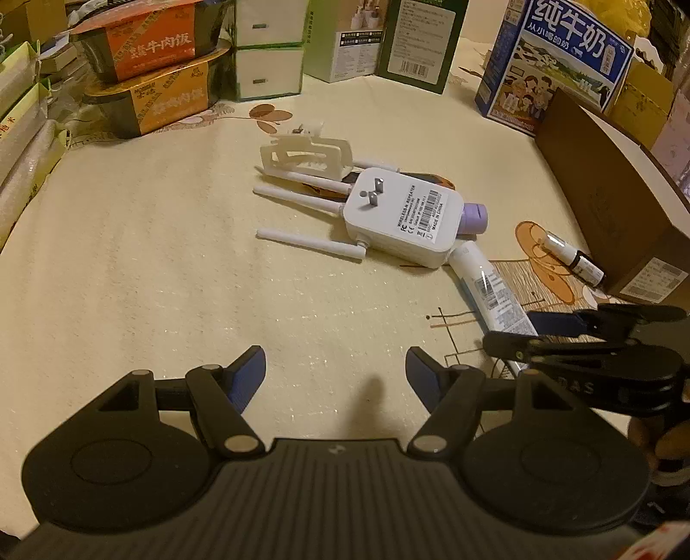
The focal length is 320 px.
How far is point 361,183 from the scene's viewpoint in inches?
9.71

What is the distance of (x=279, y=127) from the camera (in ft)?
1.181

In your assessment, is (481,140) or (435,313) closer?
(435,313)

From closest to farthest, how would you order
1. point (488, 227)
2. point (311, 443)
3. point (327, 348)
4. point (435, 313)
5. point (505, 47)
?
point (311, 443), point (327, 348), point (435, 313), point (488, 227), point (505, 47)

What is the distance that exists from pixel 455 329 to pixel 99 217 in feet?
1.097

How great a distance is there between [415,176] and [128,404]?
0.292m

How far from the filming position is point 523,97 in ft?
1.392

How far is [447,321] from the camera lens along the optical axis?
22.7 cm

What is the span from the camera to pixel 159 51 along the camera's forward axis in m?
0.265

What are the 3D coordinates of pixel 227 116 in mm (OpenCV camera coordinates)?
(-141, -205, 367)

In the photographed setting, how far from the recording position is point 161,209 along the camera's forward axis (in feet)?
0.861

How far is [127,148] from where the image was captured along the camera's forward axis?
1.038 feet

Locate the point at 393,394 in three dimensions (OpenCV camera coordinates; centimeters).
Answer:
(3.6, 7.7, 19.1)

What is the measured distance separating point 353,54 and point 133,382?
0.550 metres

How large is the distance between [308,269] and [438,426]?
184 millimetres

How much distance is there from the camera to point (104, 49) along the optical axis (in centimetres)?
21.9

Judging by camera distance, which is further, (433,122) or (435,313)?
(433,122)

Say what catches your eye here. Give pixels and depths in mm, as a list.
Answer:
- desk [151,259]: 229 mm
